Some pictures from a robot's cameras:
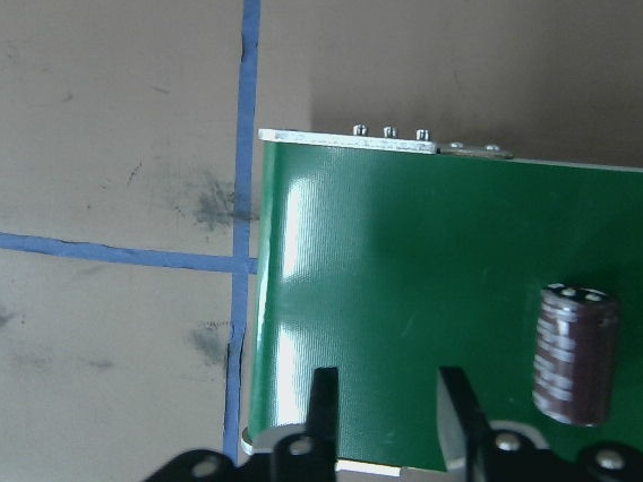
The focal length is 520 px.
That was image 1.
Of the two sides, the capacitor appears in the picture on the right.
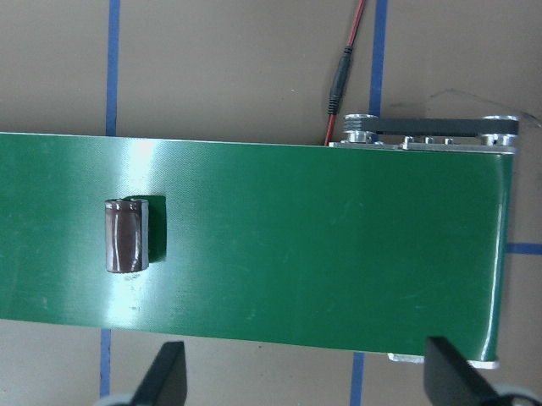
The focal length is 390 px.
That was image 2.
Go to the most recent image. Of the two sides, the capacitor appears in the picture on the left.
